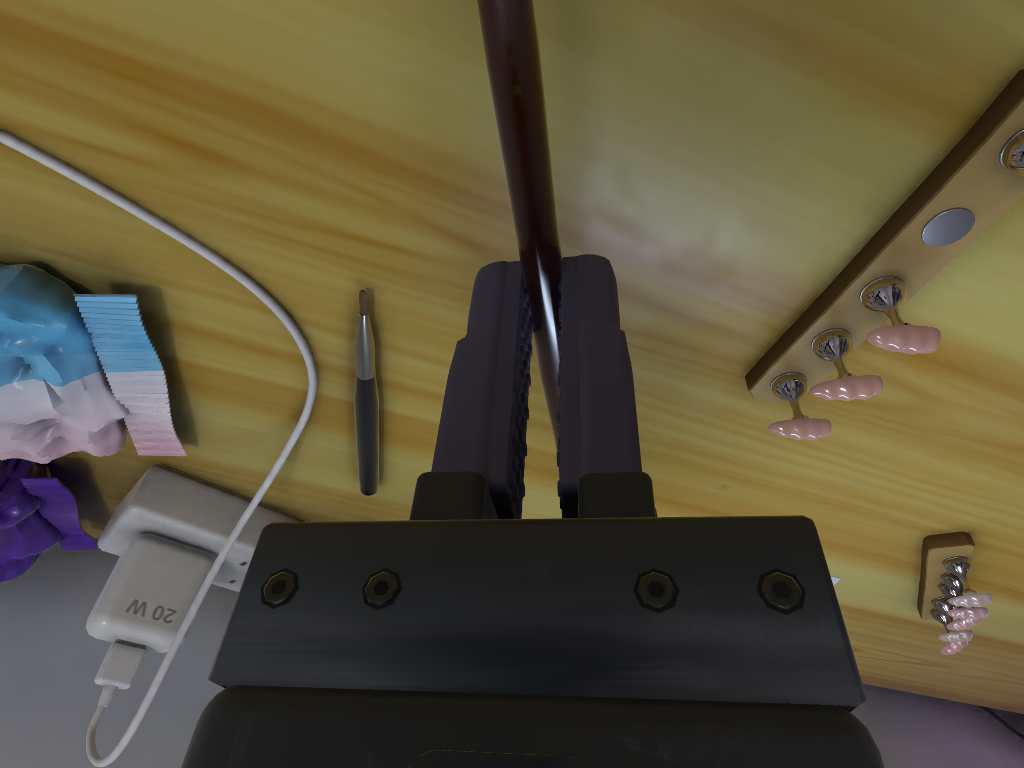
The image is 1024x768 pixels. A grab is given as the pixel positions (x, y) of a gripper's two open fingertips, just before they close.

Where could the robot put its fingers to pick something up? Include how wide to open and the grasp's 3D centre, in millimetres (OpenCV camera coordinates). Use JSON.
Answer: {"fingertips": [[329, 398], [407, 410]], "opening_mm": 32, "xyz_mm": [-60, 9, 243]}

